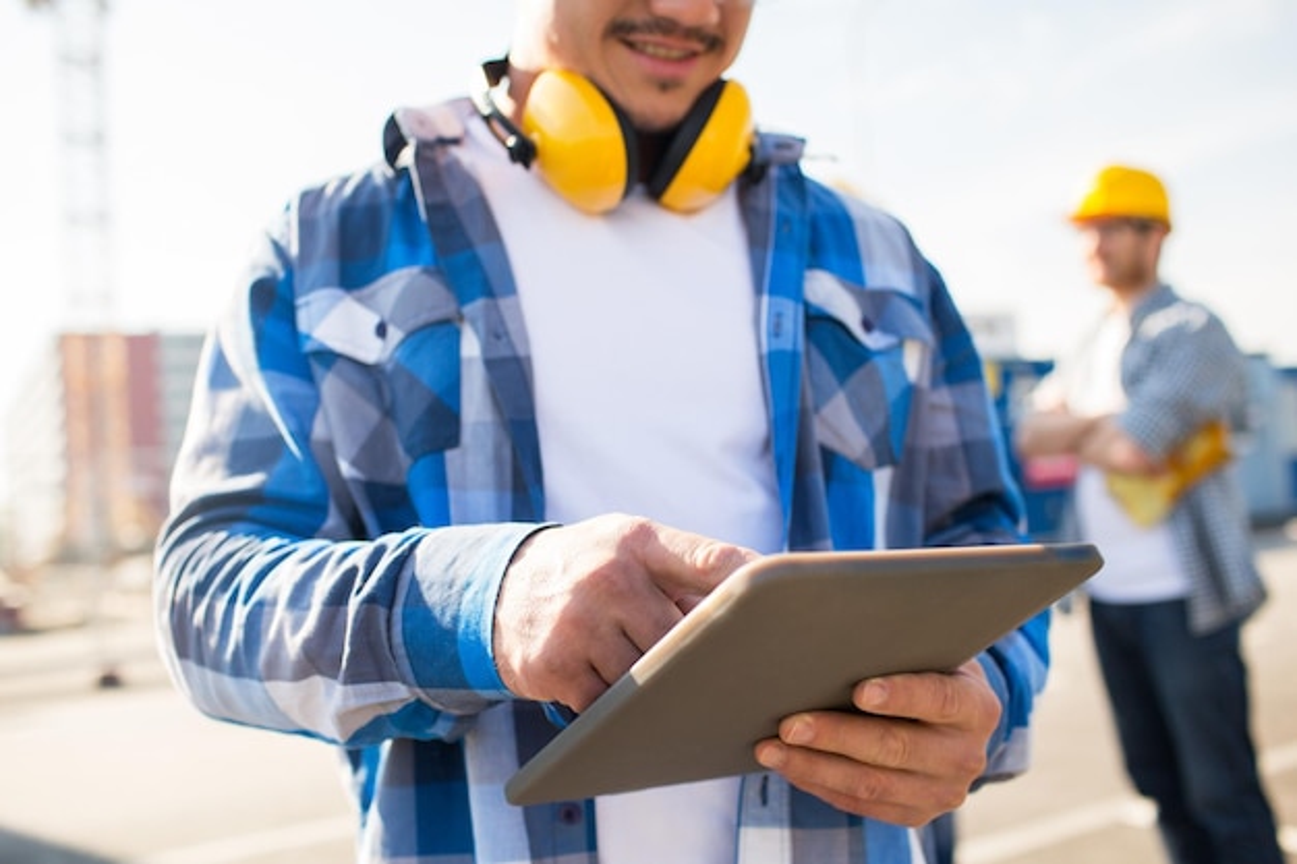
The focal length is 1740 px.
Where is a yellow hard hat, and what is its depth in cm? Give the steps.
Location: (1123, 197)
Edges: (1078, 199), (1165, 195)
Apparent size = √((1165 − 1078)² + (199 − 195)²) = 87 px
True size ≈ 22.0 cm
Depth = focal length × true size ÷ apparent size = 1740 × 22.0 ÷ 87 = 440.0 cm
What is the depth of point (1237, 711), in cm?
394.6
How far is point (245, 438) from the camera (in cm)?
236.3
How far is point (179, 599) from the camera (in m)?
2.304
